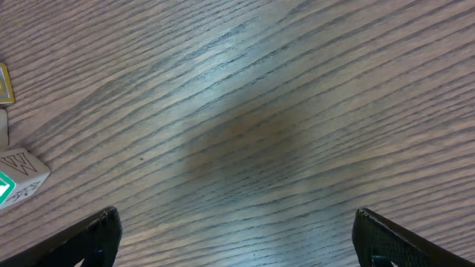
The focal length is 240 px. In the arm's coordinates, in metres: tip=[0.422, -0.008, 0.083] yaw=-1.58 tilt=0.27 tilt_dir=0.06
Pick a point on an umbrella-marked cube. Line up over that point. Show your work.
Umbrella-marked cube: at (24, 170)
Going straight down, the gripper lands at: (238, 158)
Gap right in the picture ~ -0.159 m
Gap up in the picture ~ -0.007 m
Picture right, in the arm's axes = (cos(yaw), sin(yaw)) = (cos(-1.58), sin(-1.58)) = (-0.009, -1.000)
Picture up, in the arm's axes = (-sin(yaw), cos(yaw)) = (1.000, -0.009)
Move = gap right * picture right + gap up * picture up = -0.159 * (-0.009, -1.000) + (-0.007) * (1.000, -0.009) = (-0.006, 0.159) m
Target = tip + move = (0.422, -0.008) + (-0.006, 0.159) = (0.416, 0.151) m
Distance to move = sqrt((-0.006)**2 + 0.159**2) = 0.159 m
Lined up to begin with (within 0.02 m)? 0.159 >= 0.02, so no
